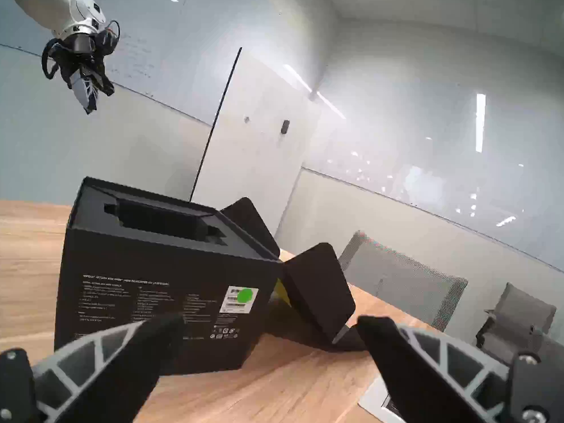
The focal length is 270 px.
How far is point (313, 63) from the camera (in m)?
2.821
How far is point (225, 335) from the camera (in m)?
0.308
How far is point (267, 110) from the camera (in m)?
2.326
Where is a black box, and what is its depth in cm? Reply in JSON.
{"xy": [143, 255], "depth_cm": 22.7}
